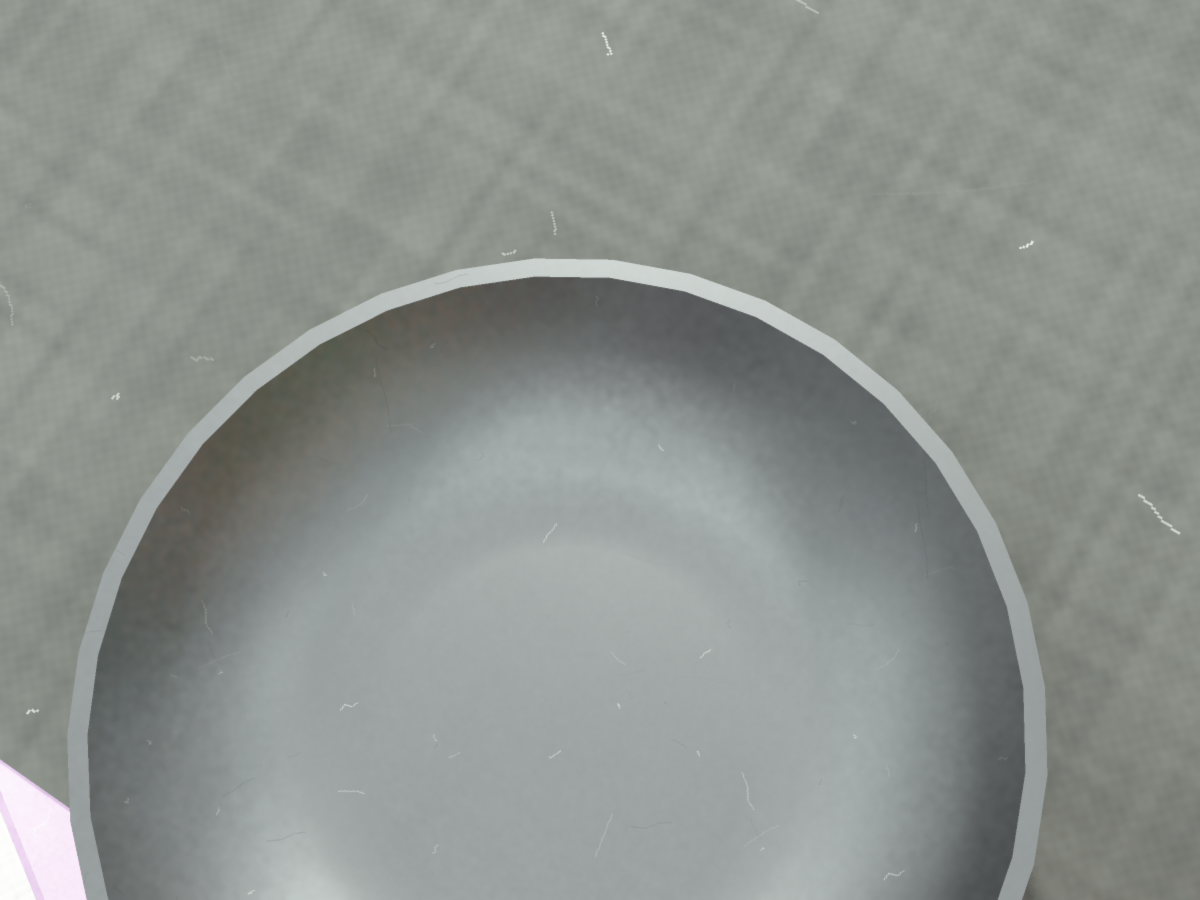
- point <482, 512> depth (from camera): 27 centimetres
- measured depth of point <849, 543>: 26 centimetres
- point <509, 483> depth from viewpoint: 27 centimetres
- camera depth of point <1172, 355>: 28 centimetres
